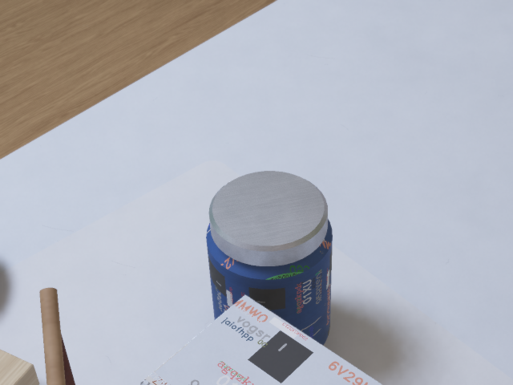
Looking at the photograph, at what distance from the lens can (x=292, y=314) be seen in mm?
488

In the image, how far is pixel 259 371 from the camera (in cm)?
43.1

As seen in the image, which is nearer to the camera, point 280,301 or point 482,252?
point 280,301

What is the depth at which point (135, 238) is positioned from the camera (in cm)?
61.3

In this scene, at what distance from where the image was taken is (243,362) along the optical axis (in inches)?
17.13

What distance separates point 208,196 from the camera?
644 mm

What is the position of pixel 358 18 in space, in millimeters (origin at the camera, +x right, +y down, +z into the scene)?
(95, -161, 824)

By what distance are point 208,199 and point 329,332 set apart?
15.3 centimetres

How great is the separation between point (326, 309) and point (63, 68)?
1.502 metres

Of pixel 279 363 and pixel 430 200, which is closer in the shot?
pixel 279 363

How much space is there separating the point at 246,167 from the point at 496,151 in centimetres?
18.9

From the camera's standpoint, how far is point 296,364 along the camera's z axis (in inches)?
17.05

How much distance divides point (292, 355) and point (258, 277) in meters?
0.050

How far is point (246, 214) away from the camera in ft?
1.564

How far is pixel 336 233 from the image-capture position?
61.0 centimetres

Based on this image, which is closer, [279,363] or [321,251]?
[279,363]

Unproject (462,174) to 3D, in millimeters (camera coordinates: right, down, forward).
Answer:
(151, -13, 652)

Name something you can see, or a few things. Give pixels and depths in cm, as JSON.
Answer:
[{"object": "jar", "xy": [272, 249], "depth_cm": 45.8}]
